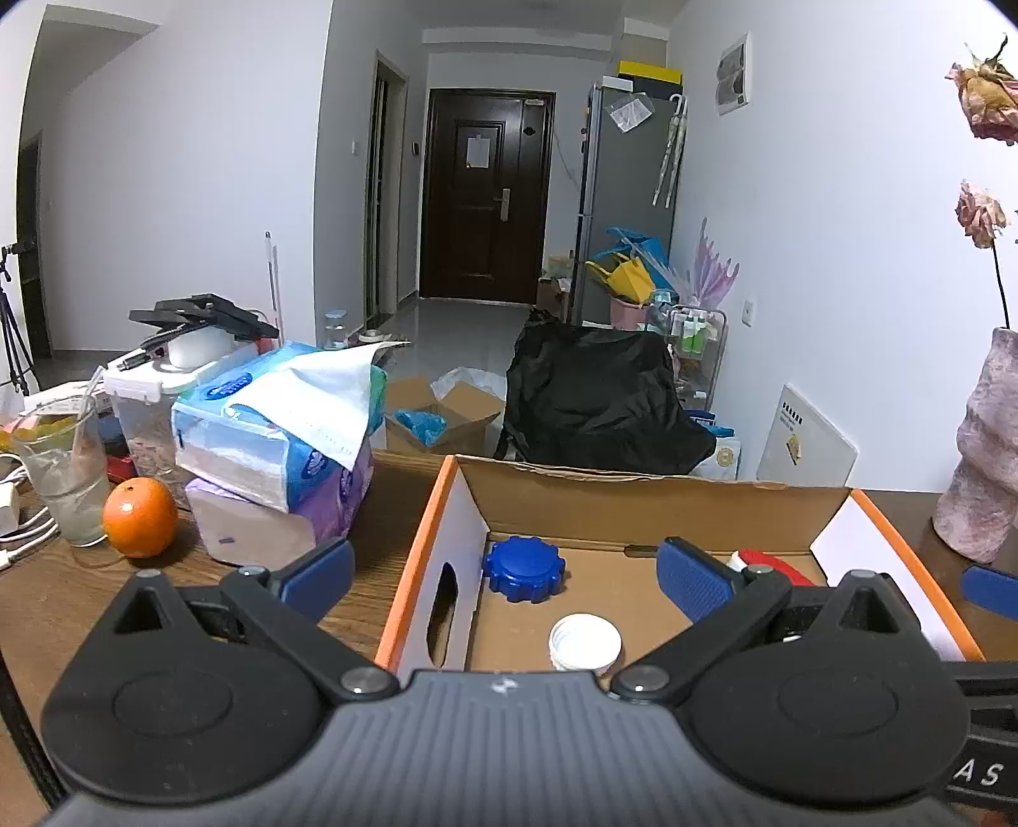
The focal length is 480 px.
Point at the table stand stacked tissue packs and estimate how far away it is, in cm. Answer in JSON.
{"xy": [280, 446], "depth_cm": 24.2}
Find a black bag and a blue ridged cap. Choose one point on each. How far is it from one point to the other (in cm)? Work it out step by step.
Black bag: at (599, 401), depth ≈ 136.9 cm
Blue ridged cap: at (523, 568), depth ≈ 29.5 cm
Offset in the image plane ≈ 30.1 cm
Depth offset = 136.9 − 29.5 = 107.4 cm
Distance = √(offset in the image plane² + depth offset²) = √(30.1² + 107.4²) = 111.5 cm
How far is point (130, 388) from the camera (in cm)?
27.1
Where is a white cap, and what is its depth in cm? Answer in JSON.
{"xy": [586, 643], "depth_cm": 24.3}
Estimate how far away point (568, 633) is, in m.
0.249
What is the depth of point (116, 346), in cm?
245.6
